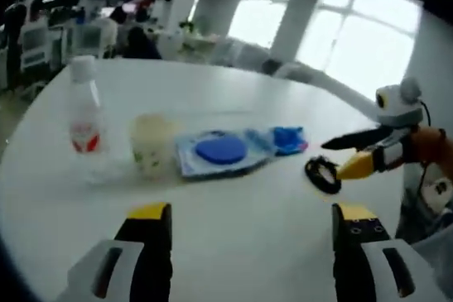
If the true camera distance of the paper cup were mistakenly recorded as the distance of the blue disc, would the recorded value for the blue disc be too high or too low?
[A] too low
[B] too high
=> [A]
If a tape measure were stretched from the blue disc to the paper cup, which way would it unroll in the image, right or left?
[A] left
[B] right
=> [A]
Suppose the blue disc stays put and the paper cup gets nudged away from it. Seen from the camera, does the paper cup slide left or right?
[A] right
[B] left
=> [B]
If a ripple spread out evenly in all directions from the camera, which object would it pass first, the paper cup or the blue disc?
[A] the paper cup
[B] the blue disc
=> [A]
